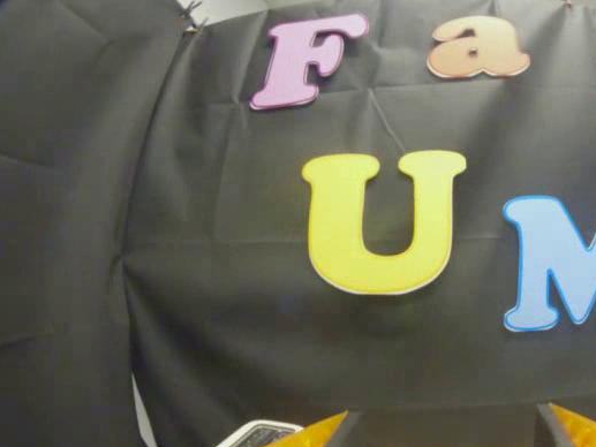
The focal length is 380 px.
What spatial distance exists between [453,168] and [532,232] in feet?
0.795

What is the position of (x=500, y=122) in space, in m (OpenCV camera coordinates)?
(0.462, -0.290, 0.756)

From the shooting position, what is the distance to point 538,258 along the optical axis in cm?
66.7

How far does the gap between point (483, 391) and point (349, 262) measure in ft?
1.469

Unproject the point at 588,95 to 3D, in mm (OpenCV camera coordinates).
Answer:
(699, -414, 680)

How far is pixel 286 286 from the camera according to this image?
0.852 meters

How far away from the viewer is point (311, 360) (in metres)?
0.804

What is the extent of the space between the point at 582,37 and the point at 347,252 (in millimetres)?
978

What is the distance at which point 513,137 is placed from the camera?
73.8 cm

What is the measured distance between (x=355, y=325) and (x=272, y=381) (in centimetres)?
27.4

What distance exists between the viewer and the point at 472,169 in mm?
759

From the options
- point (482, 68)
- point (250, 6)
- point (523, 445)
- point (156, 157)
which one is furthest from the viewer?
point (250, 6)

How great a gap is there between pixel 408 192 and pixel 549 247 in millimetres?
351

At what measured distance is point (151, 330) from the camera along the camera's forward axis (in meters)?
0.976

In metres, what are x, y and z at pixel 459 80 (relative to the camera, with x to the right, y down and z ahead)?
(0.376, -0.430, 0.815)

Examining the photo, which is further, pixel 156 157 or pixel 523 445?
pixel 156 157

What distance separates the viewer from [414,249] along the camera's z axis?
29.76 inches

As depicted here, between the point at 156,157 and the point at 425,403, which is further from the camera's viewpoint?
the point at 156,157

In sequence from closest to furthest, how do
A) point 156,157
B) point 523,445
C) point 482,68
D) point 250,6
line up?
point 523,445 → point 482,68 → point 156,157 → point 250,6

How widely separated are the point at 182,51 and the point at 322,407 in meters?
1.334

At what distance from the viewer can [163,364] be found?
3.124ft

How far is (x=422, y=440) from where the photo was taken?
0.681 meters

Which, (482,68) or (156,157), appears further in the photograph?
(156,157)
